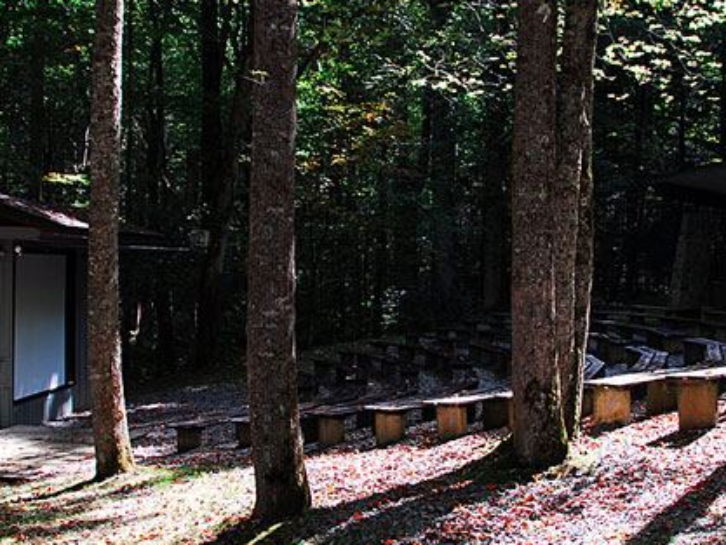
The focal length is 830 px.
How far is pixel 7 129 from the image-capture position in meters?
17.4

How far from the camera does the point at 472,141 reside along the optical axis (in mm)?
20741

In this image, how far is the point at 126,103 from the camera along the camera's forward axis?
19706 mm

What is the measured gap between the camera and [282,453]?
19.1ft

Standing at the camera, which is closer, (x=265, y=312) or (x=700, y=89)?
(x=265, y=312)

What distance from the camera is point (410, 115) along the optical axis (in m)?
19.1

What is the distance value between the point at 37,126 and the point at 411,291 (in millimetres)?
8969

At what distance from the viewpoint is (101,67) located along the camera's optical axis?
7.95 metres

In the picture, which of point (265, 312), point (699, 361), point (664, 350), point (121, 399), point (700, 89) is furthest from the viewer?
point (700, 89)

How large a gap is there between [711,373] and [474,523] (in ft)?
10.2

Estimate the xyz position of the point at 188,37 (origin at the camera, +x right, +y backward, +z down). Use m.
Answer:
(-4.59, -22.33, -6.25)

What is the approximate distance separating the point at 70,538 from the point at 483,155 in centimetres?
1481

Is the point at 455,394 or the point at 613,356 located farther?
the point at 613,356

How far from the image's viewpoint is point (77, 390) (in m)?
13.2

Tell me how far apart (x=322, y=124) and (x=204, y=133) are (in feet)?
9.10

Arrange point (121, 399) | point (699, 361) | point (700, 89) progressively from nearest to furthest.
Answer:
point (121, 399), point (699, 361), point (700, 89)

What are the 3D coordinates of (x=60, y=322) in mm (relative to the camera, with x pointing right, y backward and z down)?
(-4429, -12567, 737)

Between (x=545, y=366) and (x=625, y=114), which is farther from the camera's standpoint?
(x=625, y=114)

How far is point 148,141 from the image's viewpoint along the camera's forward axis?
22.5m

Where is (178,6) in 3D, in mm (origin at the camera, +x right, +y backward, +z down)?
(-4170, -19137, -6068)

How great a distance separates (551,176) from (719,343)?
21.9 feet

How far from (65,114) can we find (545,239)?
16915 millimetres

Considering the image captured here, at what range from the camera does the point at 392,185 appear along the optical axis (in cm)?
1985
